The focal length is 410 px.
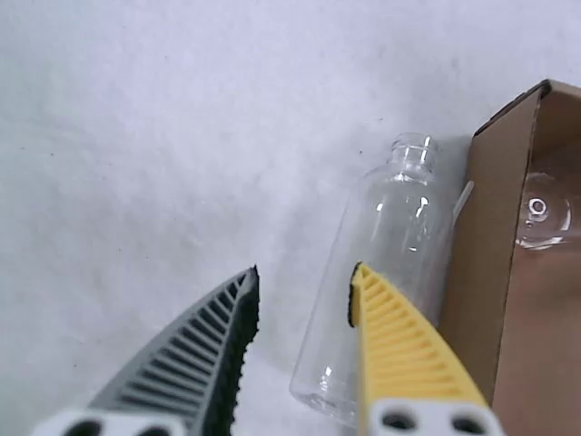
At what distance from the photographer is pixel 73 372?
0.16 m

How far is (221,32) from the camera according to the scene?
0.661 ft

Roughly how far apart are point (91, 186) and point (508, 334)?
195mm

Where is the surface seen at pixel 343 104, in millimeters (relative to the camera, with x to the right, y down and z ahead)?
(26, -57, 200)

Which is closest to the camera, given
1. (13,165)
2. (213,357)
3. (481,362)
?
(213,357)

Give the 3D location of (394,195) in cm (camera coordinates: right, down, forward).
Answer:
(4.9, -1.1, 19.2)

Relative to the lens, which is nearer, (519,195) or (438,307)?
(519,195)

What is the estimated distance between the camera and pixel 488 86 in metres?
0.21

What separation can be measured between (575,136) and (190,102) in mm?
167

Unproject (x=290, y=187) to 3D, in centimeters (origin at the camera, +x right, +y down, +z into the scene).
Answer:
(0.1, -1.5, 18.8)

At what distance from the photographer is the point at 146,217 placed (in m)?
0.18

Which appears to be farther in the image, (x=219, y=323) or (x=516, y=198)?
(x=516, y=198)

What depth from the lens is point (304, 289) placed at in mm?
179

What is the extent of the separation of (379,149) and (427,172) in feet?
0.08

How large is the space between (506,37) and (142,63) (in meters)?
0.19

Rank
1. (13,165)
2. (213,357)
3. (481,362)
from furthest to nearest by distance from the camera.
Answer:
1. (13,165)
2. (481,362)
3. (213,357)

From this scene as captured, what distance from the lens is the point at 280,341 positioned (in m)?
0.17

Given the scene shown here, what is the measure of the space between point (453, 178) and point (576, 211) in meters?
0.06

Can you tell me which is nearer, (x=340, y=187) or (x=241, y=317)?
(x=241, y=317)

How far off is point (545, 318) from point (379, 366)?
5.25 inches

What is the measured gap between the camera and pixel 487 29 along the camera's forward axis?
0.22 meters

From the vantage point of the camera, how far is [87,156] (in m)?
0.18

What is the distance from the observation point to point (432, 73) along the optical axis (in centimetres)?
21.0
